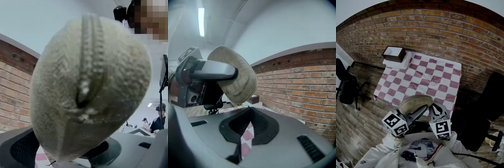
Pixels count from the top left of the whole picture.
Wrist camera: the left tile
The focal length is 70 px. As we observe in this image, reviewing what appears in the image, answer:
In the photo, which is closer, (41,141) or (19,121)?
(41,141)

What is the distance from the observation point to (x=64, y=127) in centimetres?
5.3

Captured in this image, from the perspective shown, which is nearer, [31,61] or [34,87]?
[34,87]

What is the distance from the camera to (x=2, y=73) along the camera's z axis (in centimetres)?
30.3

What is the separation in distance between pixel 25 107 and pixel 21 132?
1.822ft

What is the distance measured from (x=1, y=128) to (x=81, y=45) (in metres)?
0.73

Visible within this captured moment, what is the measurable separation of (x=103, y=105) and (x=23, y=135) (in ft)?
0.29

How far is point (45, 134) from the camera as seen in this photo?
0.06 metres

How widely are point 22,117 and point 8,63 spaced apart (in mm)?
458

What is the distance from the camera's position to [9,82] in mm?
345

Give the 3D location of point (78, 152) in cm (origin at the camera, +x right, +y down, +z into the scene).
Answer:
(0.0, 7.7, 6.4)

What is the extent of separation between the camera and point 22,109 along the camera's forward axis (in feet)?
1.33

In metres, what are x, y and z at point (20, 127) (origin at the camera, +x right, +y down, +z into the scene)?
(-0.495, 0.361, 0.373)

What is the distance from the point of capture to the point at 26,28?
33.4cm

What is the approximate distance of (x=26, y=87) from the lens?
447mm

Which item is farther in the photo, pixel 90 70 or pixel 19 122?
pixel 19 122

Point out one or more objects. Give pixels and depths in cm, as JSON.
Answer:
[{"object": "case", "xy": [90, 81], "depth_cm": 5.2}]

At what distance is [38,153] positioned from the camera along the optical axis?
0.29 m
